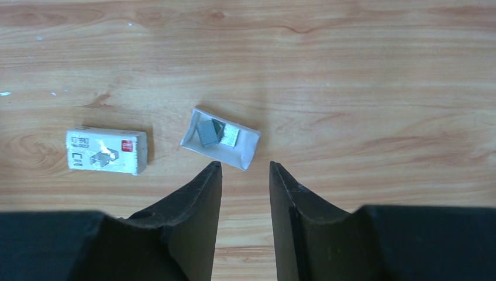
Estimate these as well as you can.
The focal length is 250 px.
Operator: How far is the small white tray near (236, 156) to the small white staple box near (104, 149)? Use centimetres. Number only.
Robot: 9.8
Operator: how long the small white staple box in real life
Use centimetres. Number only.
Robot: 5.7
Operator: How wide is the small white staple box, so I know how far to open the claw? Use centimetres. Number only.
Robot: 3.2
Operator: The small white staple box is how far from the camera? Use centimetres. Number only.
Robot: 18.5
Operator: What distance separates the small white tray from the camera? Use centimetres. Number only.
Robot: 19.7
